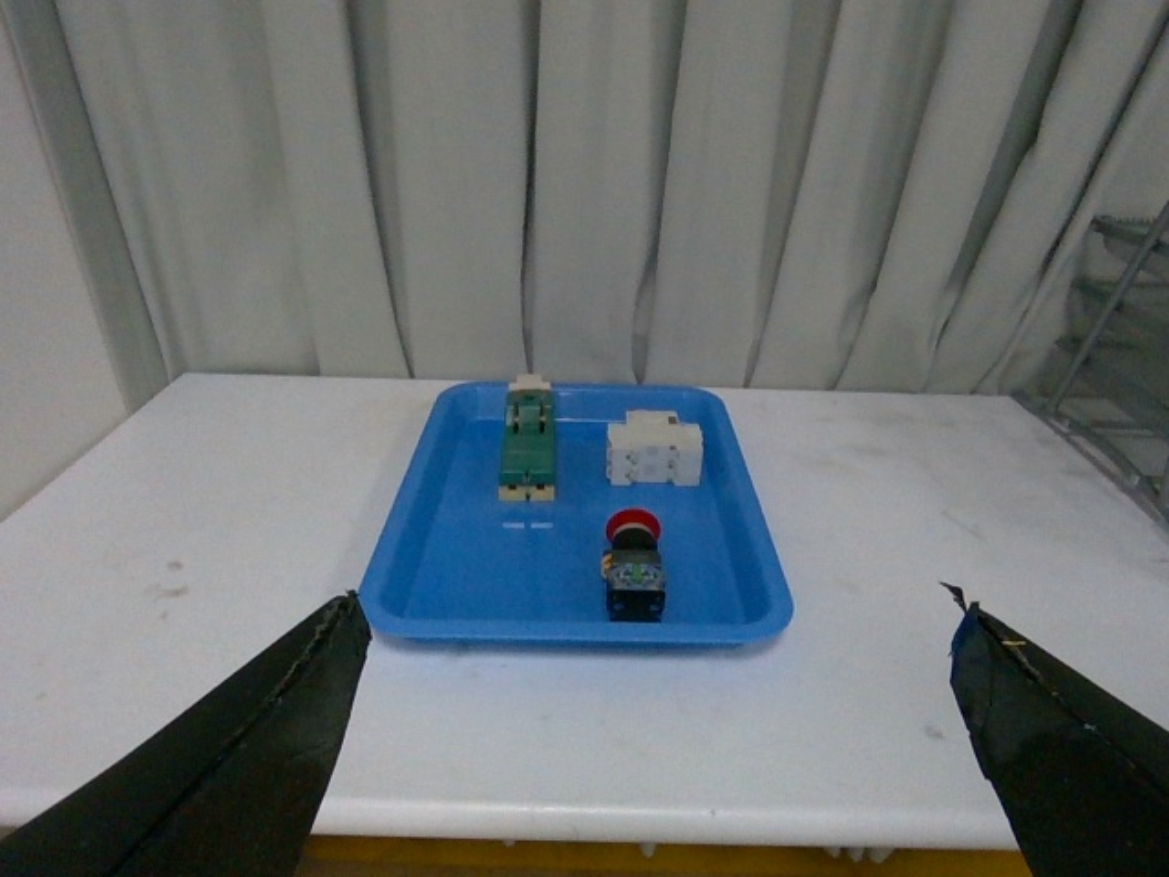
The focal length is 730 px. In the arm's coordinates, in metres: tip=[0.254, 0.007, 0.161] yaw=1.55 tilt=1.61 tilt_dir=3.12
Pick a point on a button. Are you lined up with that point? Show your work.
Button: pixel (632, 565)
Where the gripper would land if lowered straight down: below the image
Offset right in the image ~ 0.027 m
Offset up in the image ~ 0.285 m
Image right, in the arm's axes = (cos(yaw), sin(yaw)) = (cos(1.55), sin(1.55)) = (0.021, 1.000)
Image up, in the arm's axes = (-sin(yaw), cos(yaw)) = (-1.000, 0.021)
Move = offset right * image right + offset up * image up = 0.027 * (0.021, 1.000) + 0.285 * (-1.000, 0.021) = (-0.284, 0.033) m
New position = tip + move = (0.254, 0.007) + (-0.284, 0.033) = (-0.030, 0.040) m
Length of the move = sqrt((-0.284)**2 + 0.033**2) = 0.286 m
Lined up (within 0.02 m)? 0.286 >= 0.02, so no
